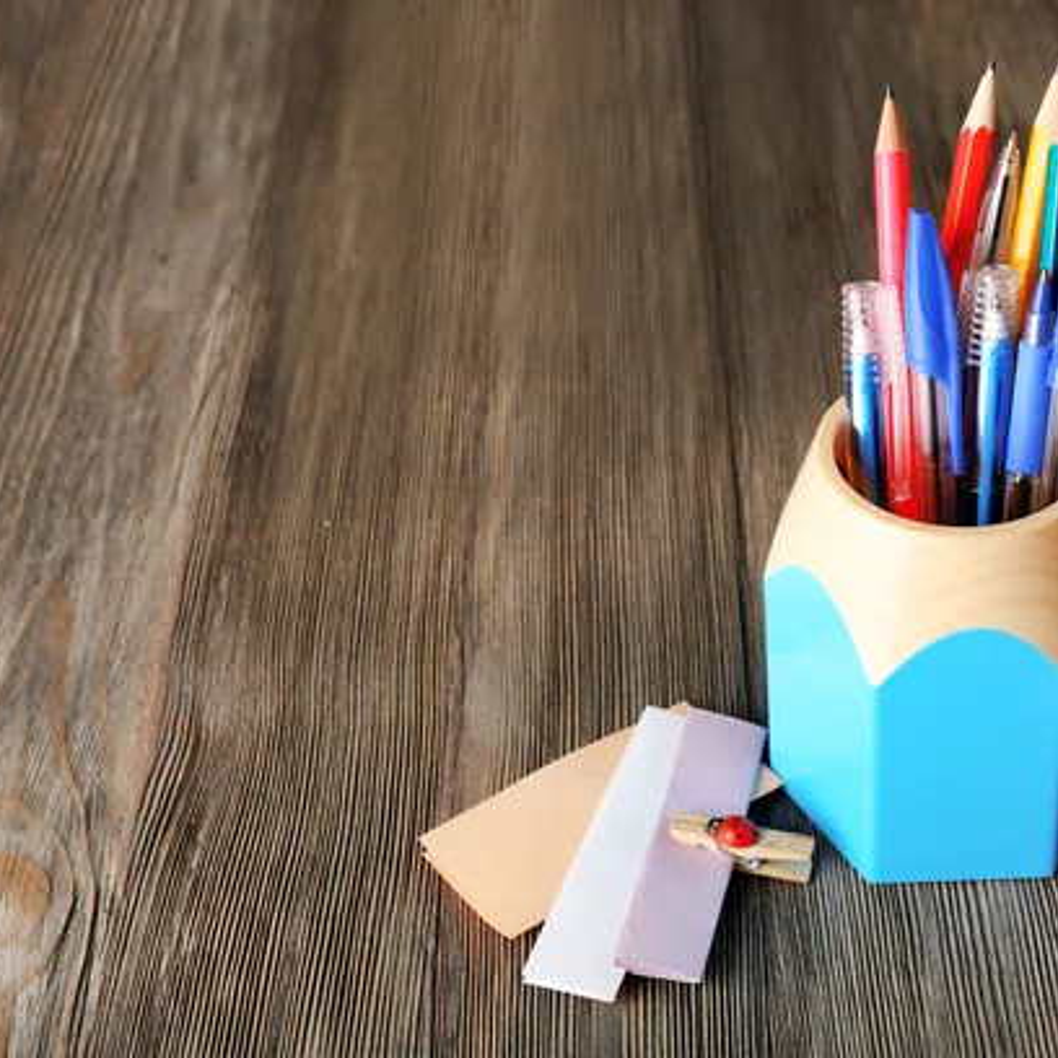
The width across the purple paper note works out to 2cm.
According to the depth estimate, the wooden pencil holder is 60cm from the camera.
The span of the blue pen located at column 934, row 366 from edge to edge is 1cm.
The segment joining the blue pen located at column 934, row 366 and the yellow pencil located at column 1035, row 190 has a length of 4cm.
